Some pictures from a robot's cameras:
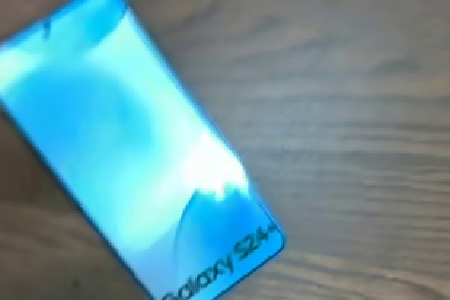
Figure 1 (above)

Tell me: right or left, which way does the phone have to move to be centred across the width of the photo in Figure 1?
right
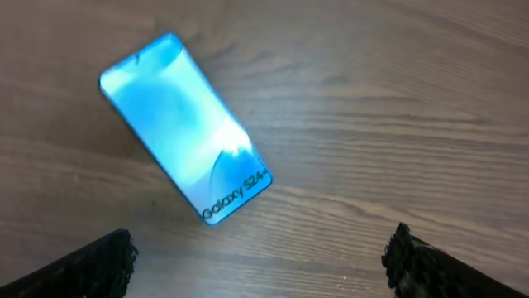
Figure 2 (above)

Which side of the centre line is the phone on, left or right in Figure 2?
left
